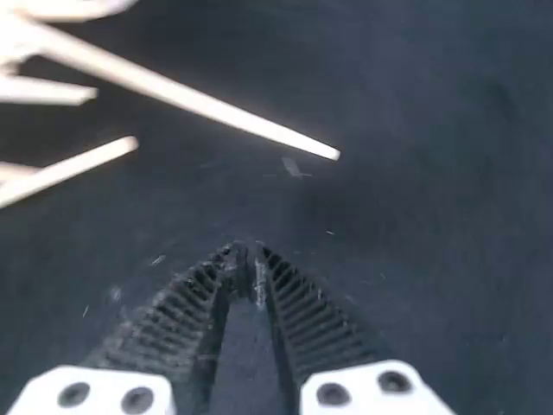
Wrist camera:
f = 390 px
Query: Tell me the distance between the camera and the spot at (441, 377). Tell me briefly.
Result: Around 17.8 cm.
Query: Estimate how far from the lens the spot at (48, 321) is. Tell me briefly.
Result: The depth is 16.2 cm.
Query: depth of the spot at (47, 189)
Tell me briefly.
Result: I'd say 15.7 cm.
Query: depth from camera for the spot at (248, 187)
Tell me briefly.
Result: It's 16.3 cm away.
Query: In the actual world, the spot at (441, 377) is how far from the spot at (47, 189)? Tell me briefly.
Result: Best guess: 18.7 cm.
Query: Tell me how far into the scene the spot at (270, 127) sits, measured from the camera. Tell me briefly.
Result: Somewhere near 16.1 cm.
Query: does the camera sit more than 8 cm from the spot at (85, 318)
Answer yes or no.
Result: yes
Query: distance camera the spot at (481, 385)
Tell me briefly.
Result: I'd estimate 17.9 cm.
